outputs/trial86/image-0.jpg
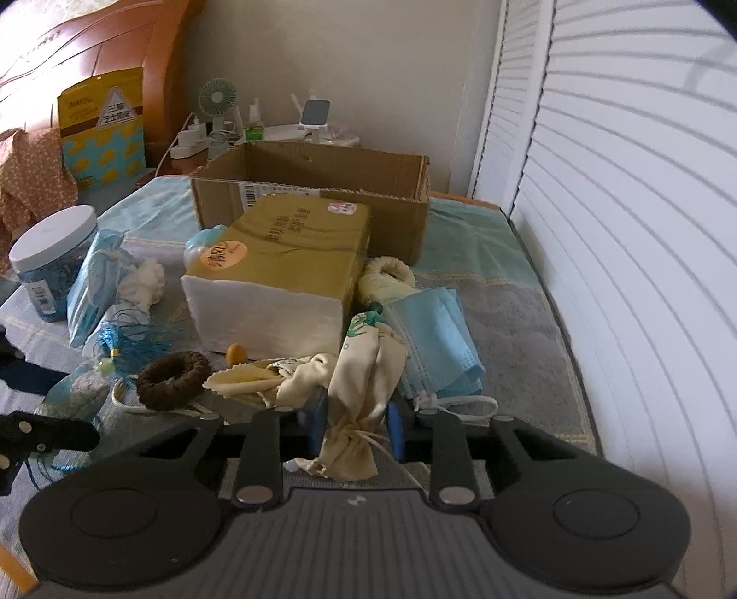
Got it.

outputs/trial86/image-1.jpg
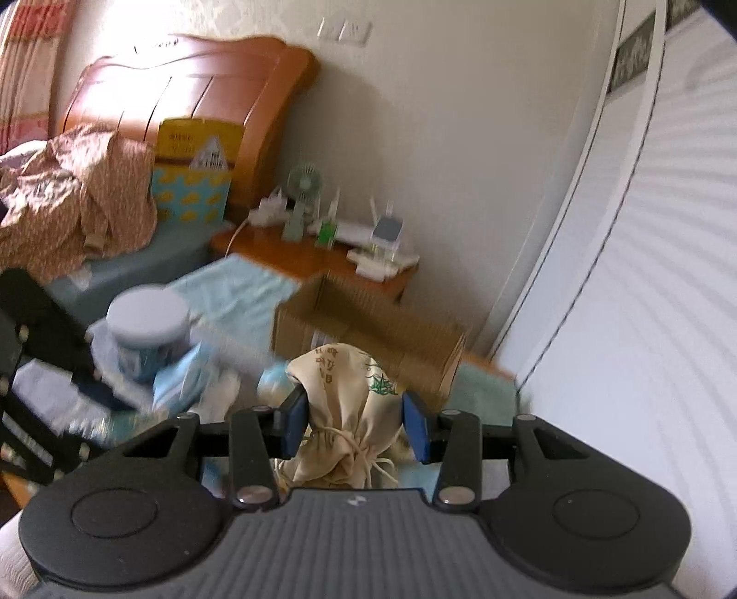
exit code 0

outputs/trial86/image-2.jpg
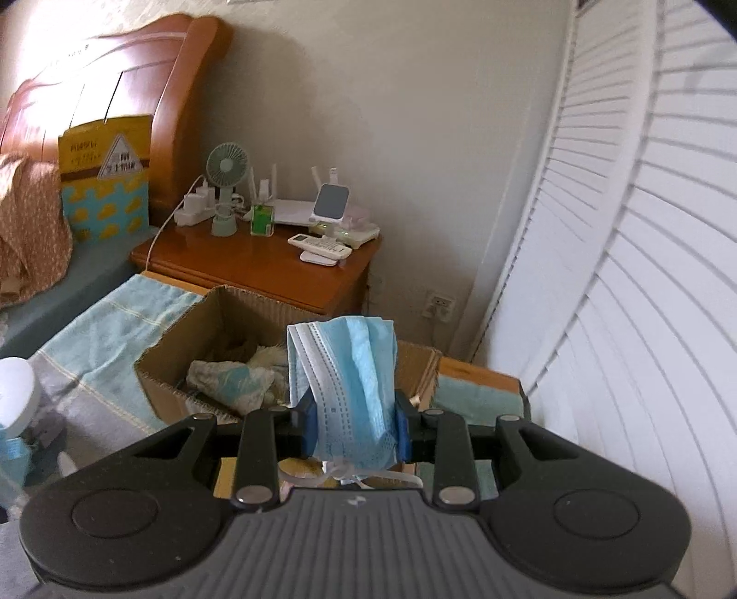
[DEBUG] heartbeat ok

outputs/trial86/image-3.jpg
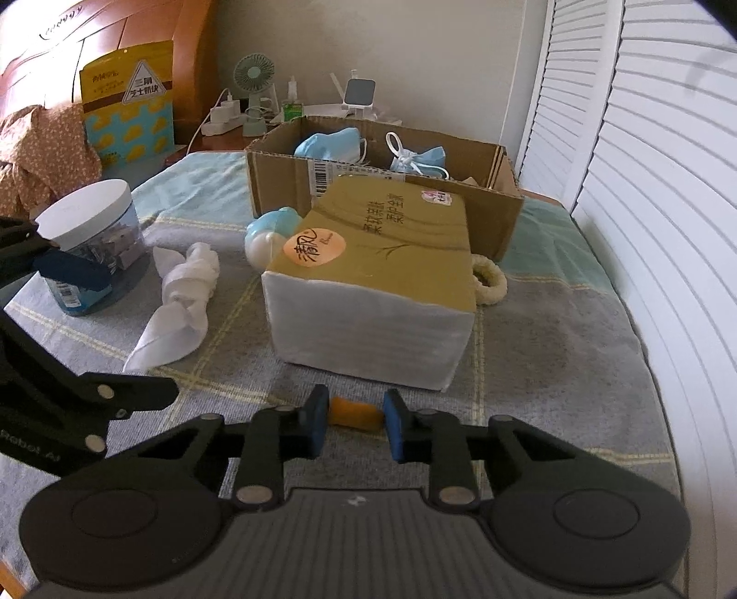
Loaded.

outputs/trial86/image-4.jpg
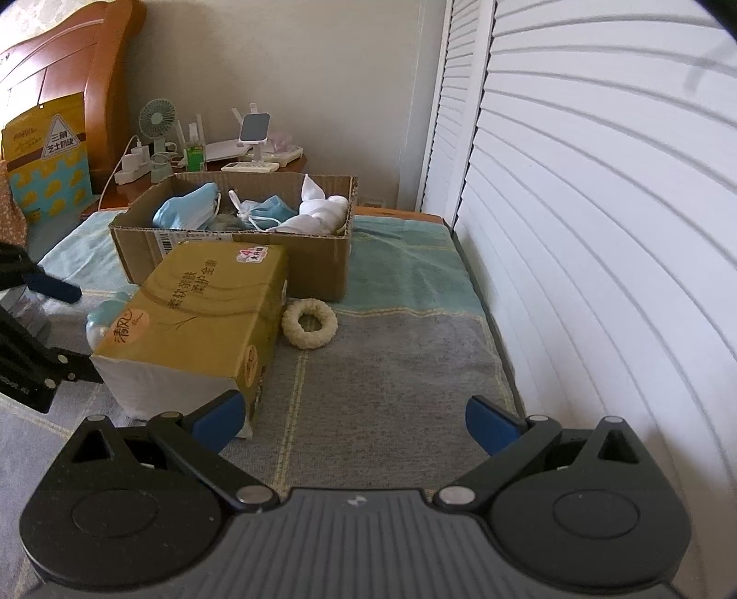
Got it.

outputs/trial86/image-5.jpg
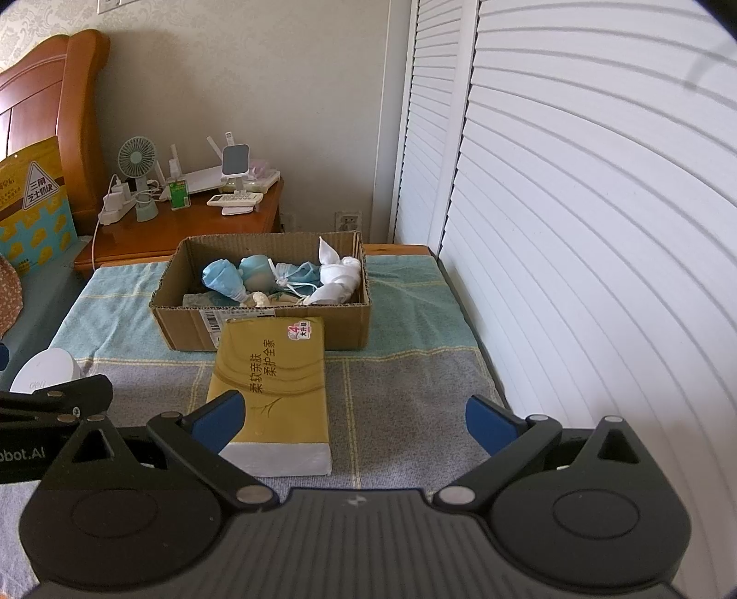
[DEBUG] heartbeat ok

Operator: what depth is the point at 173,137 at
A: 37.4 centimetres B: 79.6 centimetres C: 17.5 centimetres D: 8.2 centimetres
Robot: B
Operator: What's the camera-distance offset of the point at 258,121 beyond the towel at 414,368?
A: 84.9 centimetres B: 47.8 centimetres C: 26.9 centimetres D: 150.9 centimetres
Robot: B
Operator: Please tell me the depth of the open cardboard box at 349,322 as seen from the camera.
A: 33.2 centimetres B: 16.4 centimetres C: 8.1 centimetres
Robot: A
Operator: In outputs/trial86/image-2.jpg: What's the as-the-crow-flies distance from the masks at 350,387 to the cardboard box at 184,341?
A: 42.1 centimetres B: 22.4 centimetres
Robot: B
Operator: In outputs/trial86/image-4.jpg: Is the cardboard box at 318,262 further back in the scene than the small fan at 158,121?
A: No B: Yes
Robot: A
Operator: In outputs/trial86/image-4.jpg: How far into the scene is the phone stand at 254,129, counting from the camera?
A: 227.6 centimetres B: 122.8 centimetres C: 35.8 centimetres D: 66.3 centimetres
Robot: D
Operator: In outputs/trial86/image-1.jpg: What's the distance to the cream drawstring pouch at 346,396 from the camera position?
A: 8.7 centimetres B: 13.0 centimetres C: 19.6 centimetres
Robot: B
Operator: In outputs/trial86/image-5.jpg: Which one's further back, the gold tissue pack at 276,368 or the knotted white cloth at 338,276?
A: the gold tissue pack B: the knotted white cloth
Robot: B
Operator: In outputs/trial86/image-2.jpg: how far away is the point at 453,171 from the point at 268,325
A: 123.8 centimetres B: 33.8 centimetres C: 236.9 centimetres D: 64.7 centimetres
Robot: D
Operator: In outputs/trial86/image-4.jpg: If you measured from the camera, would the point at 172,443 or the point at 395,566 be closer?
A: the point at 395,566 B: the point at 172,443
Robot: A
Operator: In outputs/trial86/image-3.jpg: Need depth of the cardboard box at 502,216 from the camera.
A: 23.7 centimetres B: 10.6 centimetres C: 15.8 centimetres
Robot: A
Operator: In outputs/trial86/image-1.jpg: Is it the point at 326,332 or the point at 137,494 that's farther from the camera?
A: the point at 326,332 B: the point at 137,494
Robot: A
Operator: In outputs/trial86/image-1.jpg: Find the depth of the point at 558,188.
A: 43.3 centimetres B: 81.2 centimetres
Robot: B
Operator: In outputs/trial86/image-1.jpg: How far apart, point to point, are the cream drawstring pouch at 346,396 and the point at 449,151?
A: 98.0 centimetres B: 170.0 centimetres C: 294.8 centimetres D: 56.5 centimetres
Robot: A
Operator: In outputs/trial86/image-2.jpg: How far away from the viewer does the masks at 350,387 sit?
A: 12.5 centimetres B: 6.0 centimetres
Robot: A
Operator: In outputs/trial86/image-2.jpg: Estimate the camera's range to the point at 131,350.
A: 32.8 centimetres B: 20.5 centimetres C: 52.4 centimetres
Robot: A
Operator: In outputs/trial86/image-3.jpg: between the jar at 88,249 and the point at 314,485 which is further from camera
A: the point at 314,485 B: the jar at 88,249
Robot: B
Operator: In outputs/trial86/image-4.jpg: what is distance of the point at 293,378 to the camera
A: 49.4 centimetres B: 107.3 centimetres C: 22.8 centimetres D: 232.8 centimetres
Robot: C
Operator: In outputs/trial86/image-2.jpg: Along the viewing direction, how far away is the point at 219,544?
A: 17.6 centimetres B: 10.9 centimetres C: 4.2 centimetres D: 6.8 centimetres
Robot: C
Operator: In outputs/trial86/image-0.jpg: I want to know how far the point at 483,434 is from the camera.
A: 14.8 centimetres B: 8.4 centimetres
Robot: B
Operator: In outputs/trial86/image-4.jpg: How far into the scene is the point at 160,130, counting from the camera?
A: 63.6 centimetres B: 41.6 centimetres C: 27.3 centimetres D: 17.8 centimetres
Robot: A
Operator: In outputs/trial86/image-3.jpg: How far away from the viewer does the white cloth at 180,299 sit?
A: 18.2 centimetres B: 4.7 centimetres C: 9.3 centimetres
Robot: A
